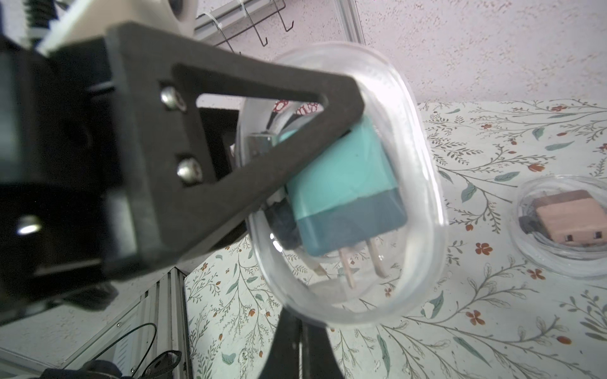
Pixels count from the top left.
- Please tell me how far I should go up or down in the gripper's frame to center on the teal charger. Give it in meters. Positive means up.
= 0.053
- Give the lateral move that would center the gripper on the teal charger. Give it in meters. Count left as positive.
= -0.014
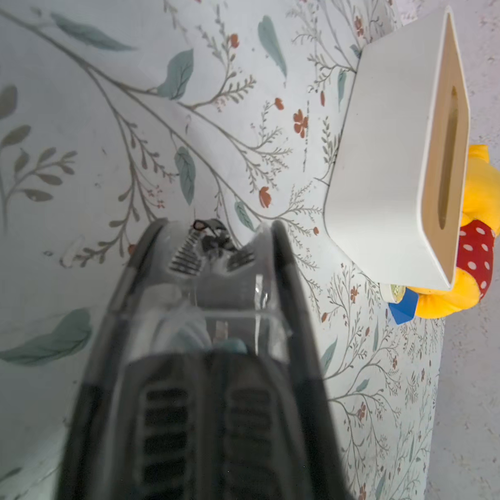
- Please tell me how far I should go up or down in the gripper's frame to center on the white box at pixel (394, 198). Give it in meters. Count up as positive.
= 0.036
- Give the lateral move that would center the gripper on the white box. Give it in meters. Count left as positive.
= -0.100
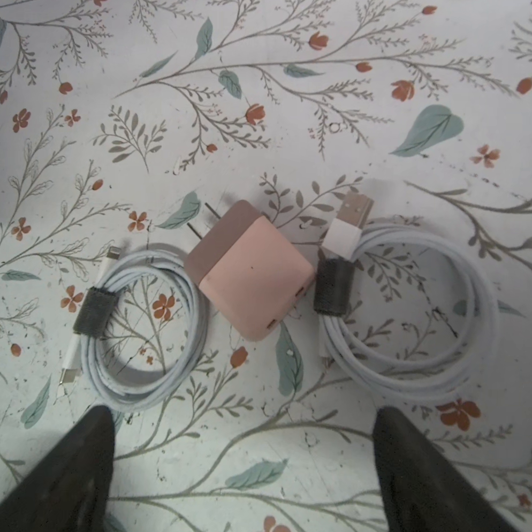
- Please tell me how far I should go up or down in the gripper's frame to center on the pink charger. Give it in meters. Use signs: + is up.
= 0.002
